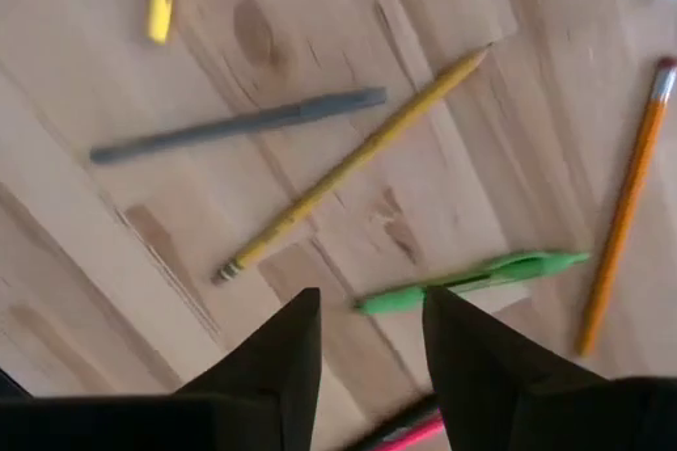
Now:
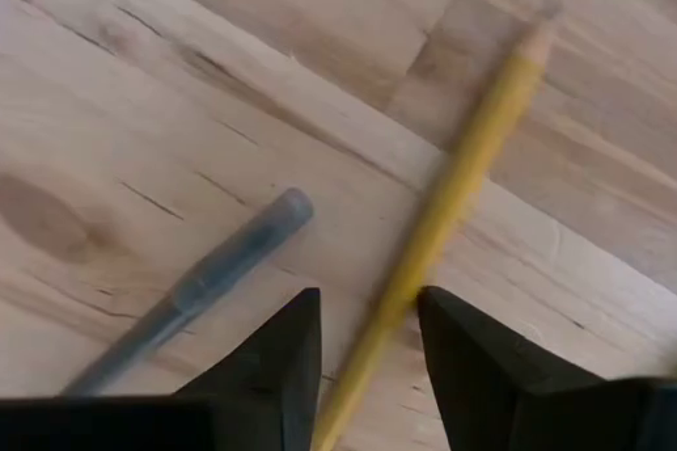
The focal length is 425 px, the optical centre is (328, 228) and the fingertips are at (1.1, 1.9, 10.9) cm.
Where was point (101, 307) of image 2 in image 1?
[248, 93]
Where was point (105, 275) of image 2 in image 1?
[262, 78]
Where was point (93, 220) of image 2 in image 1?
[279, 48]
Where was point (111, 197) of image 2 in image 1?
[297, 45]
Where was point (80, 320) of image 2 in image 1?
[230, 94]
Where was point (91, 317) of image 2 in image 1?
[237, 95]
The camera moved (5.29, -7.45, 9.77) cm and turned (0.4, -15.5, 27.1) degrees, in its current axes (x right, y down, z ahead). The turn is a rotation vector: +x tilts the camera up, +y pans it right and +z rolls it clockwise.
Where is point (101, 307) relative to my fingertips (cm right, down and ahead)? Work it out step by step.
In image 1: (248, 93)
Lens distortion: small
With the camera's turn undone = (248, 93) rotated by (-0.4, 15.5, -27.1) degrees = (310, 124)
Parallax in x = 310 - 101 = 209 px
Pixels from centre = 310 - 328 = -18 px
Depth = (focal length · move right - pixels from centre · move ahead) / parallax = (425 · 5.29 - (-18) · 9.77) / 209 = (2248.25 - (-175.86)) / 209 = 2424.11 / 209 = 11.6 cm
Right of the camera = (x - centre x) · depth / focal length = (101 - 328) · 11.6 / 425 = -6.2 cm
Down from the camera = (y - centre y) · depth / focal length = (307 - 228) · 11.6 / 425 = 2.2 cm
From the fingertips = (right, down, depth) - fingertips = (-6.2, 2.2, 11.6) - (1.1, 1.9, 10.9) = (-7.3, 0.3, 0.7) cm
Would closing now pinch that exact spot? no
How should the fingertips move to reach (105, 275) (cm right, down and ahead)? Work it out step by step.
In image 1: (262, 78)
Lens distortion: small
With the camera's turn undone = (262, 78) rotated by (-0.4, 15.5, -27.1) degrees = (315, 104)
Parallax in x = 315 - 105 = 210 px
Pixels from centre = 315 - 328 = -13 px
Depth = (focal length · move right - pixels from centre · move ahead) / parallax = (425 · 5.29 - (-13) · 9.77) / 210 = (2248.25 - (-127.01)) / 210 = 2375.26 / 210 = 11.3 cm
Right of the camera = (x - centre x) · depth / focal length = (105 - 328) · 11.3 / 425 = -5.9 cm
Down from the camera = (y - centre y) · depth / focal length = (275 - 228) · 11.3 / 425 = 1.2 cm
From the fingertips = (right, down, depth) - fingertips = (-5.9, 1.2, 11.3) - (1.1, 1.9, 10.9) = (-7.0, -0.7, 0.4) cm
Would closing now pinch that exact spot? no
